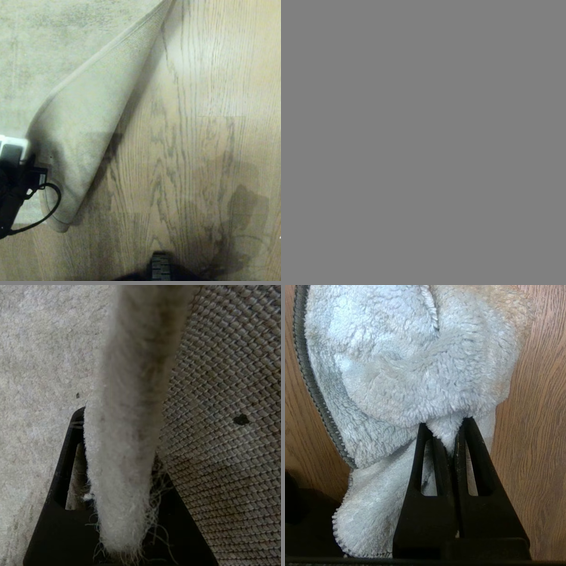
**Find the depth of the surface at (x=276, y=418). [millimetres]**
133 mm

**How far are the surface at (x=262, y=508) and the surface at (x=249, y=499) from each other? [millimetres]**
6 mm

**How far is the surface at (x=272, y=534) located from the surface at (x=256, y=414)? [millimetres]**
55 mm

**i need the depth for the surface at (x=249, y=499)
[millimetres]**
145 mm

**how far away is the surface at (x=272, y=534) from the camera in this shot
[millimetres]**
147 mm

**Is the surface at (x=256, y=414) more than 200 mm from where the picture was taken? Return a boolean.**
false

**Depth estimate for the surface at (x=262, y=508), please. [millimetres]**
145 mm

